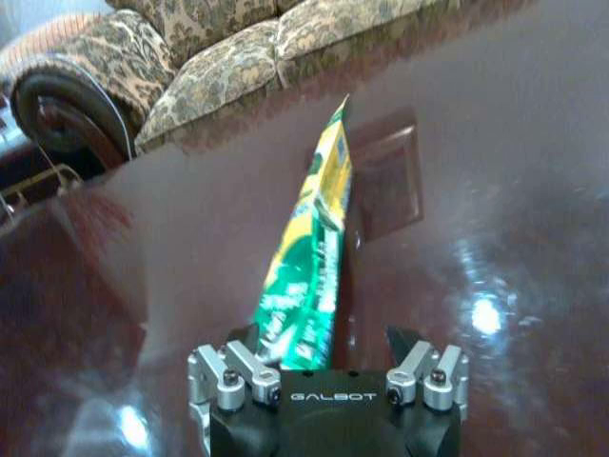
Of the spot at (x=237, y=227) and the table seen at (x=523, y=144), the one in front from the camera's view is the table seen at (x=523, y=144).
